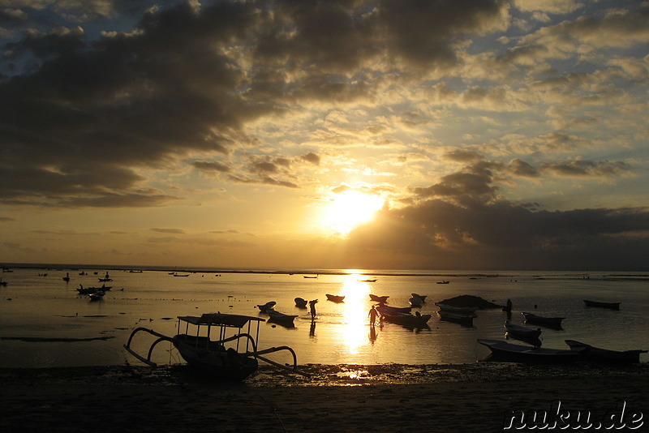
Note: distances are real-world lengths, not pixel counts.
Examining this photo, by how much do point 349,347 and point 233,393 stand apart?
18041 mm

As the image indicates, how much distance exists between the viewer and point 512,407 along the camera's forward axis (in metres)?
16.7

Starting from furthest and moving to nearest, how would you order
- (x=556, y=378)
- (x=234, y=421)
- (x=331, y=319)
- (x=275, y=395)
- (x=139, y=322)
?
1. (x=331, y=319)
2. (x=139, y=322)
3. (x=556, y=378)
4. (x=275, y=395)
5. (x=234, y=421)

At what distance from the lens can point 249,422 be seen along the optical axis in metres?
14.6

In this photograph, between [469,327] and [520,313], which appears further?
[520,313]

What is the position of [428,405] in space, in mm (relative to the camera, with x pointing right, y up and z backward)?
(3787, -6881, -16828)

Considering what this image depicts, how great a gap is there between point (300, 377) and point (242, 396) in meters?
5.96

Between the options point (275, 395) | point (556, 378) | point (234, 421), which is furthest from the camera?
point (556, 378)

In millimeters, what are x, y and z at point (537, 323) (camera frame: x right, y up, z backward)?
(24735, -12485, -53812)

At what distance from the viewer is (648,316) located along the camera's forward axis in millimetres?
60750

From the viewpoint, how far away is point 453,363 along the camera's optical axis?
1167 inches

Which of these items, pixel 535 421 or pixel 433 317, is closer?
pixel 535 421

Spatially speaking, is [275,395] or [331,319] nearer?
[275,395]

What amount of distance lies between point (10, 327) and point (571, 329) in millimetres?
55599

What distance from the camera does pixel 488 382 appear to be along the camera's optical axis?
72.0 ft

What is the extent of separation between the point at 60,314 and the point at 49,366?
31.2m

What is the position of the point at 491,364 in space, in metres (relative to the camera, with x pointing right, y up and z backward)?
(10.44, -9.27, -29.02)

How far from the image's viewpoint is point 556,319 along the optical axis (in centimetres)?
5203

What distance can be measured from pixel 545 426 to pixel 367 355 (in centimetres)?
1840

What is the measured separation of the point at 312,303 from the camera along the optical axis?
55.3 metres

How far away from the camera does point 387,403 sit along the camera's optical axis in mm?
17188

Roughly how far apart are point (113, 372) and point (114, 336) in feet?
48.4

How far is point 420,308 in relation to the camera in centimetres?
7612
